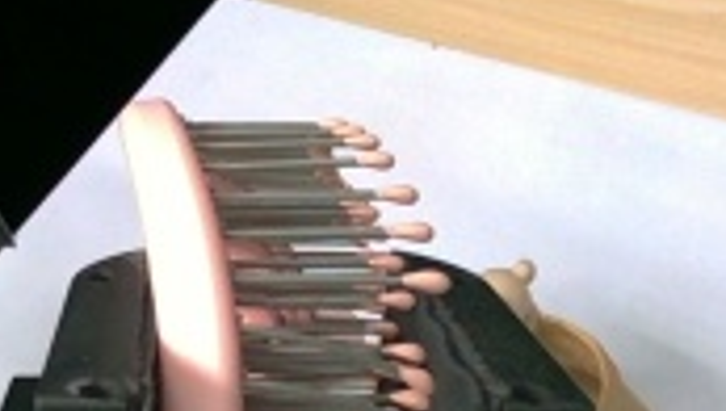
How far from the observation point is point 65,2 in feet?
4.112

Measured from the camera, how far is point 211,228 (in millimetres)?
86

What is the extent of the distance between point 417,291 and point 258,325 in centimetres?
1.7

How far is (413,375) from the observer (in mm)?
92

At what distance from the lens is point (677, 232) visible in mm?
456

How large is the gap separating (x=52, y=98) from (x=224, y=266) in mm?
1288

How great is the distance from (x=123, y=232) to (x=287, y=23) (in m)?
0.190

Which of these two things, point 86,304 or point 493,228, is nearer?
point 86,304

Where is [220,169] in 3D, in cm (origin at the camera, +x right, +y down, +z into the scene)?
(-1.7, -0.4, 11.0)

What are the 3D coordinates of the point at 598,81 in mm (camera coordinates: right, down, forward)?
(128, -69, 554)

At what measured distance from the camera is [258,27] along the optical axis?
66.1cm

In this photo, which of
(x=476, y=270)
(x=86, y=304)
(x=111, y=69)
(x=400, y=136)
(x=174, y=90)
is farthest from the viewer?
(x=111, y=69)

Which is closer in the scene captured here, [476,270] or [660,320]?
[660,320]

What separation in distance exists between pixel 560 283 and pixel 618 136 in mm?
89

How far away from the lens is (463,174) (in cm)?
51.8

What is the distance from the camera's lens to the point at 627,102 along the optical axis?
0.511 metres

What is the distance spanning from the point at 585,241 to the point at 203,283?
0.404 meters

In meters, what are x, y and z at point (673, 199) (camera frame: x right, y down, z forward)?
(0.142, -0.002, 0.467)

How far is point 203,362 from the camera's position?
0.079 m

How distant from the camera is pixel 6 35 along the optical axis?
3.926 feet

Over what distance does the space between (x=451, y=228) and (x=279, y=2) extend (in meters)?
0.288

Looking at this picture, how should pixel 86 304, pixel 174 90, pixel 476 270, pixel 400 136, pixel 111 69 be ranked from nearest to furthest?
pixel 86 304, pixel 476 270, pixel 400 136, pixel 174 90, pixel 111 69

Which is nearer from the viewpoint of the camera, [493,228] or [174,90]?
[493,228]
